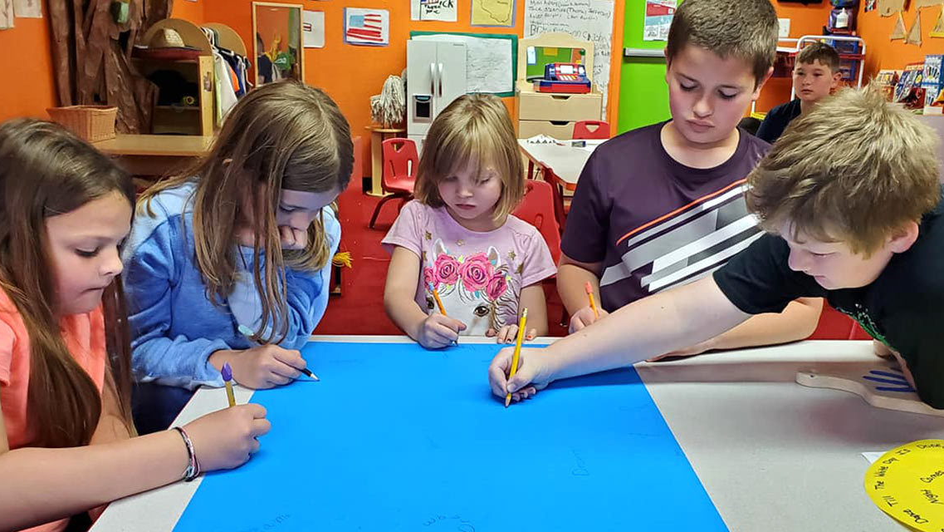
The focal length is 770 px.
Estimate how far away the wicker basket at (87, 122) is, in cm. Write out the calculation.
Opposite edges: (49, 115), (117, 115)
Physical size ≈ 25.8 cm
Apparent size = 117 - 49 = 68 px
Distance = focal length · physical size / apparent size = 770 · 25.8 / 68 = 292.1 cm
